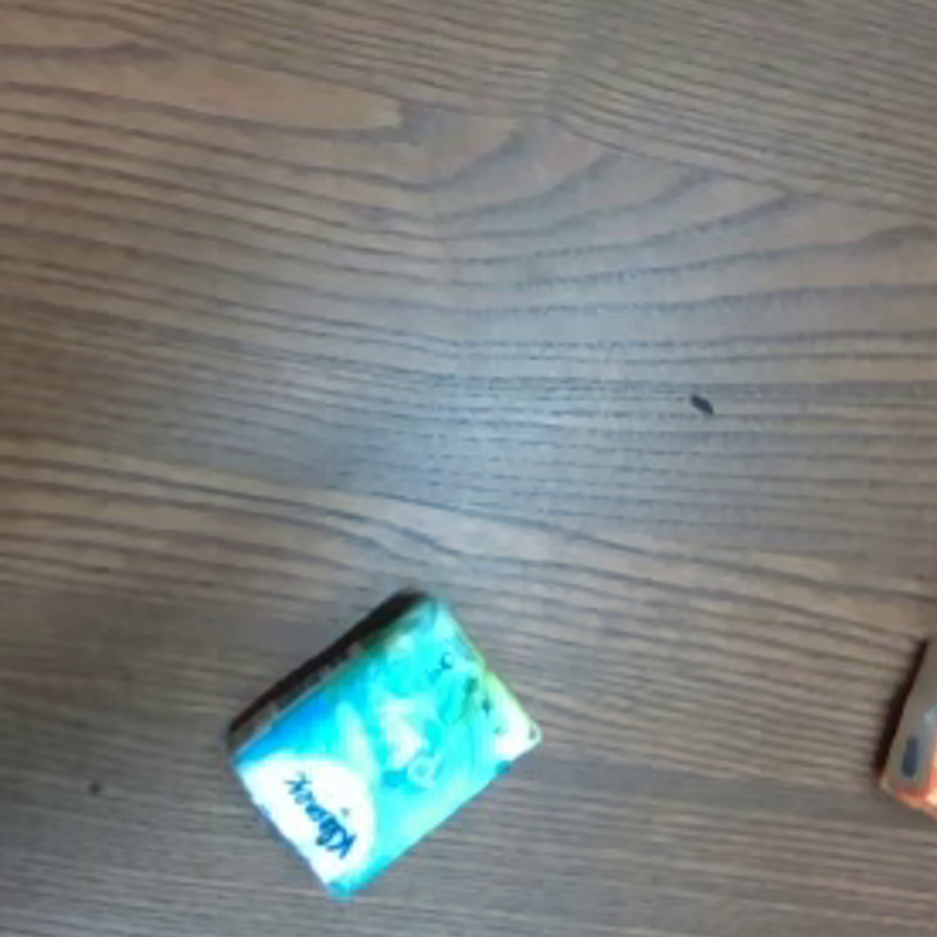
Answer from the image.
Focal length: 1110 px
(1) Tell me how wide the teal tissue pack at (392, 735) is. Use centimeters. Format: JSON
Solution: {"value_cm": 7.4}
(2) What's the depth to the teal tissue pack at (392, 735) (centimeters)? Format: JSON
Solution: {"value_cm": 31.0}
